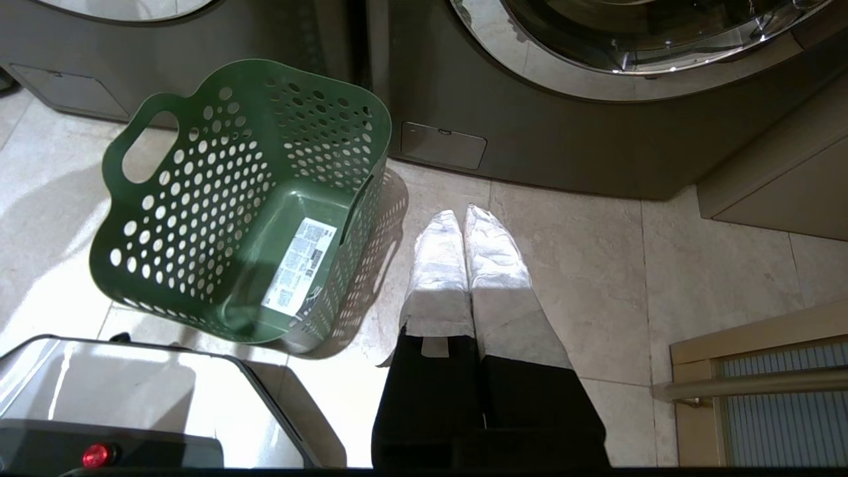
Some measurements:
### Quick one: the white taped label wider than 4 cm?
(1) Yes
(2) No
(1)

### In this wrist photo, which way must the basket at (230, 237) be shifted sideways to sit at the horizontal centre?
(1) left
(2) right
(2)

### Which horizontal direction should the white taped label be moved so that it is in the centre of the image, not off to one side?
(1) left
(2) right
(2)

